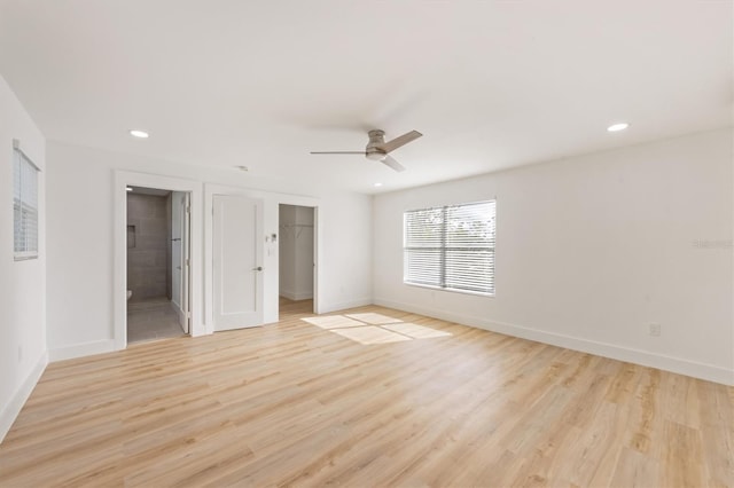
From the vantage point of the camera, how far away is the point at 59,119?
9.09ft

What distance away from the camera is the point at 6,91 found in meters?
2.13

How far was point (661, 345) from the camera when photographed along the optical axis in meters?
3.25

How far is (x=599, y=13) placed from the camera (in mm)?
1494

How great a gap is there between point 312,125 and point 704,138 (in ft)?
12.3

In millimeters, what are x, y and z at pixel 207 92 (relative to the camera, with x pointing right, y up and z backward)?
(-1154, 1096, -2266)

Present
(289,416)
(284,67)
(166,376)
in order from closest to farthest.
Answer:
(284,67), (289,416), (166,376)

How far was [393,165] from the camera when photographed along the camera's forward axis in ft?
10.4

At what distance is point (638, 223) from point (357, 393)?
3433 millimetres

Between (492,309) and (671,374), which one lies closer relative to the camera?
(671,374)

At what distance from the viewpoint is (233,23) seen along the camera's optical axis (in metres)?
1.56

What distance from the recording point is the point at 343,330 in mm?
4645

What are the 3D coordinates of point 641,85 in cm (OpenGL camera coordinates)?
(188, 109, -215)

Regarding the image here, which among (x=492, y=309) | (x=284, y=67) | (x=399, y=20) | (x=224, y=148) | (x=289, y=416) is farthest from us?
(x=492, y=309)

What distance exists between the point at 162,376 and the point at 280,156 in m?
2.63

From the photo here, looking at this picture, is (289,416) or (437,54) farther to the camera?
(289,416)

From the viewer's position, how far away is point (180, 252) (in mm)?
5062

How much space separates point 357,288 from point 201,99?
464cm

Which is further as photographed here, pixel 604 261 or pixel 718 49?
pixel 604 261

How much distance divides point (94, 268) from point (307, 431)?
3.21 metres

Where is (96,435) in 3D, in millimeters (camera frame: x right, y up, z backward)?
(-1794, -1276, -2086)

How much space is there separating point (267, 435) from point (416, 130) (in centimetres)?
272

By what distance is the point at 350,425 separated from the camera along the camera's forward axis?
2.22 metres
